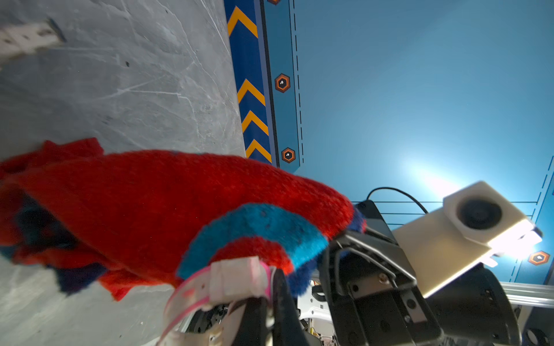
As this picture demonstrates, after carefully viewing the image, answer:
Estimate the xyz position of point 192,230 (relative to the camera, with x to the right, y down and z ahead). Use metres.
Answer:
(-0.042, 0.031, 0.105)

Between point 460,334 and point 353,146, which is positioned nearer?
point 460,334

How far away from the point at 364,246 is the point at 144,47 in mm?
300

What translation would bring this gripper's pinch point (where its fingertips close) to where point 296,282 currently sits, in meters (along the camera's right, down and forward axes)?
(0.017, 0.019, 0.033)

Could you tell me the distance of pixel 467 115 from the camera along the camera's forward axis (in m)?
0.470

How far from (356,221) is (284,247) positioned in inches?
1.87

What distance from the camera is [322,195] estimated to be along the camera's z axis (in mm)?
115

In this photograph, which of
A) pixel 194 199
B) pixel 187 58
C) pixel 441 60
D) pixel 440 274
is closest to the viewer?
pixel 194 199

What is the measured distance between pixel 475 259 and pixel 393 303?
0.201 ft

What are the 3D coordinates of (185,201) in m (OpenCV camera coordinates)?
(-0.047, 0.016, 0.106)

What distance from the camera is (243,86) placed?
22.64 inches

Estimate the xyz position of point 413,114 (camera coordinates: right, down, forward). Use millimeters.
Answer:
(364, -133, 496)

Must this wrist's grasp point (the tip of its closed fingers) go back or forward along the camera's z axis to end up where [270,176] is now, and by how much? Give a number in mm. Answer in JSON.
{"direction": "forward", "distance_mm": 20}

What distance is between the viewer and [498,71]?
431mm

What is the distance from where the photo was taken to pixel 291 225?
10.8 cm

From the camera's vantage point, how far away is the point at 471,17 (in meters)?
0.415

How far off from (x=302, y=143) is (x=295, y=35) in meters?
0.269

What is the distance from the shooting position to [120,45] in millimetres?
204

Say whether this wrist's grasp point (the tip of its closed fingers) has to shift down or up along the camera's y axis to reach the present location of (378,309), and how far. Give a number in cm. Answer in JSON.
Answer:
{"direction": "down", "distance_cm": 5.0}

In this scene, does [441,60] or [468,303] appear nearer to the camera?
[468,303]

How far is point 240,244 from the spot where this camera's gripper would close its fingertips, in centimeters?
2.2

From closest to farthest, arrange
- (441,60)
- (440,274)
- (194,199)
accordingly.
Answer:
1. (194,199)
2. (440,274)
3. (441,60)

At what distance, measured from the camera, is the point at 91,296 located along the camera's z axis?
0.174 metres

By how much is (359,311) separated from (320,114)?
47.6 centimetres

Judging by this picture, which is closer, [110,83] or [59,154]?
[59,154]

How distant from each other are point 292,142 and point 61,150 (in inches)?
19.79

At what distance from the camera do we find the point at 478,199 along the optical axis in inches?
5.29
